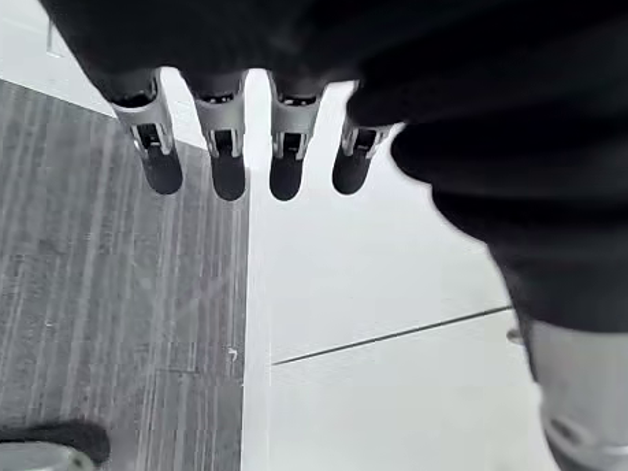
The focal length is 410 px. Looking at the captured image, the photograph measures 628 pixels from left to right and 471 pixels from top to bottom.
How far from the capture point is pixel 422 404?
40.0cm

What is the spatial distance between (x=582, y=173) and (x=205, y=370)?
727 mm

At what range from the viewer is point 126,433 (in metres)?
0.603

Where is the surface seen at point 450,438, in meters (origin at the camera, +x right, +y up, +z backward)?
(0.118, -0.176, -0.367)

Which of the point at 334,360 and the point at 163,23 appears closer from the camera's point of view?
the point at 163,23

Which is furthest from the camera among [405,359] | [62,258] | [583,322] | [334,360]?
[62,258]

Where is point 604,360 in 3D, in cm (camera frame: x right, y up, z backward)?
(4.9, -2.1, -7.4)

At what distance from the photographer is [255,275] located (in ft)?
2.590

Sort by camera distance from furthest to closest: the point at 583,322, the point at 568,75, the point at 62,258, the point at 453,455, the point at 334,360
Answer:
the point at 62,258
the point at 334,360
the point at 453,455
the point at 583,322
the point at 568,75

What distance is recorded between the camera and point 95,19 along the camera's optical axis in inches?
2.73

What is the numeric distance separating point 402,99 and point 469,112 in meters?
0.011

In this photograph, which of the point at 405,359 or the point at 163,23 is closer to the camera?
the point at 163,23

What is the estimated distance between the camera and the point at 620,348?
0.071 meters

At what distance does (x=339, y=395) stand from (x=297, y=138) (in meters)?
0.419

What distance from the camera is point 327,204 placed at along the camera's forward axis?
621mm

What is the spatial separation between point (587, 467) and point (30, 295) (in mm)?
700

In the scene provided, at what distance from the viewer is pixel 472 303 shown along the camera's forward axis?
0.374 meters

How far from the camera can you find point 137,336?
660 mm

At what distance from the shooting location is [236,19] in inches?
2.72

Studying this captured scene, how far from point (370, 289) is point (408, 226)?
0.089m

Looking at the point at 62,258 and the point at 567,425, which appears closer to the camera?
the point at 567,425

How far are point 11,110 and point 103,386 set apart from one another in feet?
1.579

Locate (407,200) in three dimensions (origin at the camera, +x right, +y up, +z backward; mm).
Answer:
(104, 40, -477)
